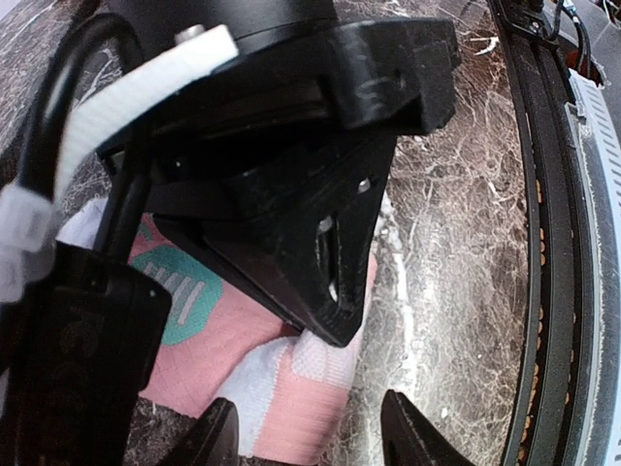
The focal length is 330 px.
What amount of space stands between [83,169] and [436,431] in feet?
0.755

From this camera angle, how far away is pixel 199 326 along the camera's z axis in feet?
0.447

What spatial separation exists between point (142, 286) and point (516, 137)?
247mm

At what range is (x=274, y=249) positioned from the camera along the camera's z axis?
0.066 m

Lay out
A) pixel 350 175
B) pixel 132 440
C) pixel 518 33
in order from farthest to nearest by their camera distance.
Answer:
pixel 518 33, pixel 132 440, pixel 350 175

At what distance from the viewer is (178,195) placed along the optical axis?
0.068 meters

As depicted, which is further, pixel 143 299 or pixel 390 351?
pixel 390 351

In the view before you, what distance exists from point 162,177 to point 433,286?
14.0cm

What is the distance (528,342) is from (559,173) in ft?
0.419

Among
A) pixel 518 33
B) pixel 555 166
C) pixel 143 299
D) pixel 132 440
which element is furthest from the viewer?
pixel 518 33

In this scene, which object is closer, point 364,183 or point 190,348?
point 364,183

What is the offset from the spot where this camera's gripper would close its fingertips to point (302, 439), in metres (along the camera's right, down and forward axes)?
(-0.002, 0.020, 0.012)

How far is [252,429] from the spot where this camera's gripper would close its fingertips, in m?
0.026

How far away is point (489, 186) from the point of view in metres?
0.183

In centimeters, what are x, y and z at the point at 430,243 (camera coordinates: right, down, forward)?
(6.8, 0.5, 16.9)

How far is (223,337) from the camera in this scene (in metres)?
0.134

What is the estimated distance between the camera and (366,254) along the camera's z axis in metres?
0.111

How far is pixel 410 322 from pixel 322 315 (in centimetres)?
7.5

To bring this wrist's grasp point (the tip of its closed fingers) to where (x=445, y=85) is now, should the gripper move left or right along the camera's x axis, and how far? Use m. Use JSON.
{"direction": "right", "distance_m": 0.026}

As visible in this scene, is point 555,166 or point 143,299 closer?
point 143,299

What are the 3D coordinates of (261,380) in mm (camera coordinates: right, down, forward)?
(-14, 51, 109)

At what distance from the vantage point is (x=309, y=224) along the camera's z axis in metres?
0.075

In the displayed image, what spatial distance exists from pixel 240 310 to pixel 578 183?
247 mm

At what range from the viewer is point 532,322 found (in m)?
0.152

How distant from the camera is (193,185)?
0.204 ft

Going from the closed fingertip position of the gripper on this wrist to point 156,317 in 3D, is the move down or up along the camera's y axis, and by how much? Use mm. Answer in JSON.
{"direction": "up", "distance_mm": 38}

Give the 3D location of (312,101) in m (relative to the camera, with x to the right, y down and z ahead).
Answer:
(0.001, -0.018, 0.043)
